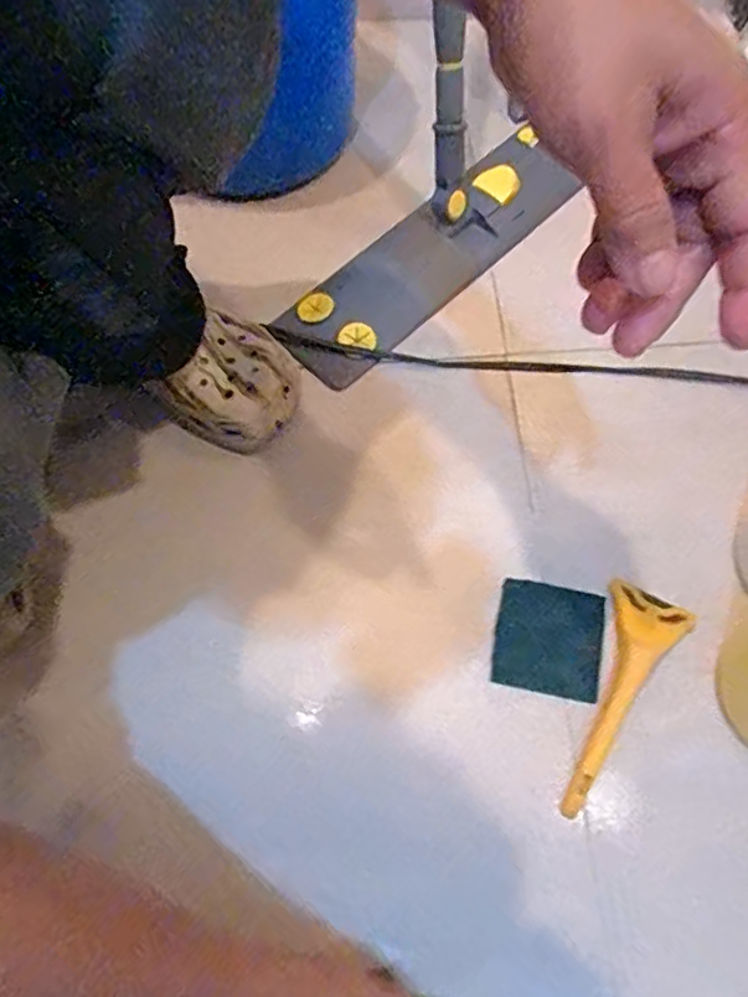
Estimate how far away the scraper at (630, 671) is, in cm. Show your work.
Endpoints: (663, 600), (563, 816)
True span ≈ 16.3 cm
Span in the image = √((663 − 563)² + (816 − 600)²) = 238 px
Focal length ≈ 690 px
Depth = focal length × true span / span in the image = 690 × 16.3 / 238 = 47.3 cm
